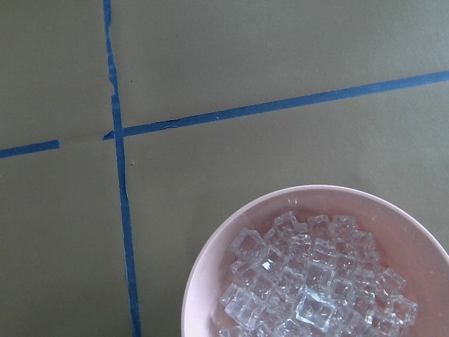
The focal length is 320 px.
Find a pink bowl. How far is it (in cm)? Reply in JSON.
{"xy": [409, 248], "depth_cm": 25.5}
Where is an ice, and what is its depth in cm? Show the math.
Pixel: (316, 310)
Endpoints: (308, 322), (320, 296)
Size in pixels = √((320 - 308)² + (322 - 296)²) = 29 px
Real size ≈ 2.5 cm
Depth = focal length · real size / size in pixels = 320 · 2.5 / 29 = 27.6 cm
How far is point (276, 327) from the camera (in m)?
0.28
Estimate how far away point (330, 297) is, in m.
0.28
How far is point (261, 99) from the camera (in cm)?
35.5
